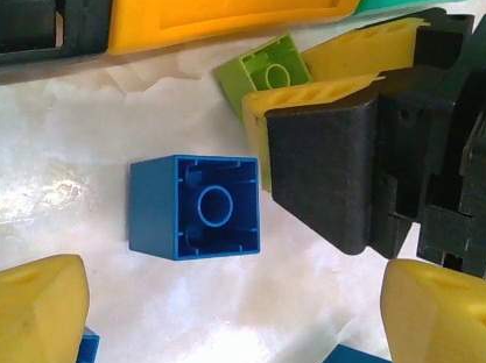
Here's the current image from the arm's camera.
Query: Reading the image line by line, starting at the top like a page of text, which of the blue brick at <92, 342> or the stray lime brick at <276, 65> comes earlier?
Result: the stray lime brick
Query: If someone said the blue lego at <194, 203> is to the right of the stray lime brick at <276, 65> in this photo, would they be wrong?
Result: yes
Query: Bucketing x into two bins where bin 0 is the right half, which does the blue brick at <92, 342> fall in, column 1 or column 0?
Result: column 1
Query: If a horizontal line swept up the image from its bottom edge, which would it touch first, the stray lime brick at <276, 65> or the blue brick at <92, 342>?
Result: the blue brick
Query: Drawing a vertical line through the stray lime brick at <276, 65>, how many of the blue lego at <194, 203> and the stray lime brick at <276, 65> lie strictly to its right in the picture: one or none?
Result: none
